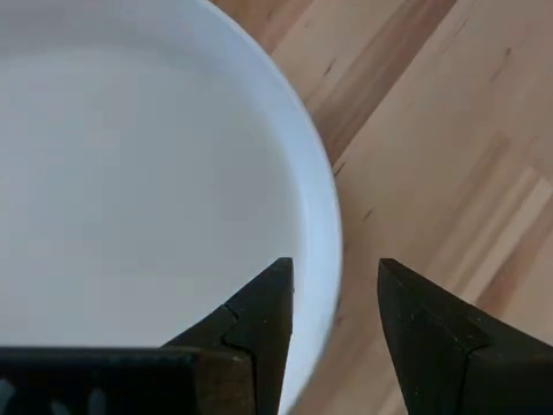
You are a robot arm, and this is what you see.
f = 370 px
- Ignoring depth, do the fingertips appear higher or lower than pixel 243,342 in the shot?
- higher
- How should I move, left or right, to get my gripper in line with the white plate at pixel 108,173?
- left
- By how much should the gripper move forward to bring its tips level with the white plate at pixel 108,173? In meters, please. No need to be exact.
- 0.03 meters
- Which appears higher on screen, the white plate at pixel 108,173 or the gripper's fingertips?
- the white plate at pixel 108,173
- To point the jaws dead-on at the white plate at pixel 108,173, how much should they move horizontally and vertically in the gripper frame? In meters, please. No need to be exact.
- left by 0.08 meters; up by 0.02 meters
